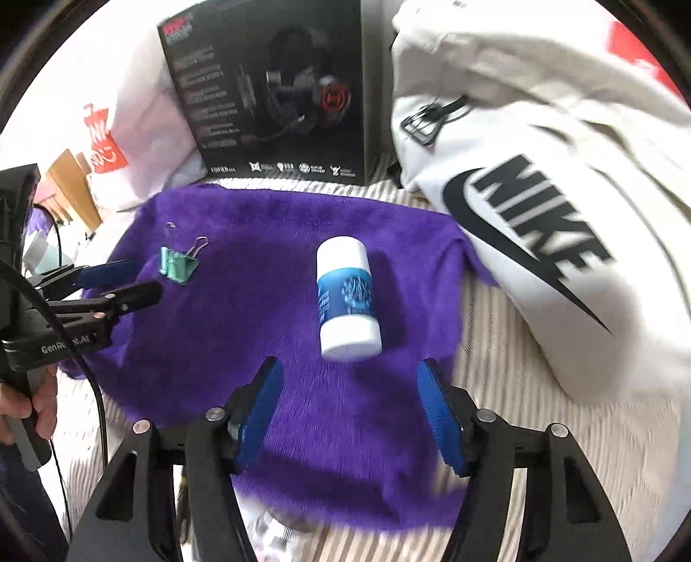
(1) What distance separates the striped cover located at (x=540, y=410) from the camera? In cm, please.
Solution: That's 14.1 centimetres.
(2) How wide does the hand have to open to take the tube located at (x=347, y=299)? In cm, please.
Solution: 3.3 centimetres, roughly.
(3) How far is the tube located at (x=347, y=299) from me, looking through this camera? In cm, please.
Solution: Estimated at 15.0 centimetres.
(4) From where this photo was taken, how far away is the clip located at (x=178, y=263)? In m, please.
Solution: The depth is 0.197 metres.
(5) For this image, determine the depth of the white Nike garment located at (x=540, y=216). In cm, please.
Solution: Around 11.5 centimetres.
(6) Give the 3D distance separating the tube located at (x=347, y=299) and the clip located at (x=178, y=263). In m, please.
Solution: 0.160 metres or so.
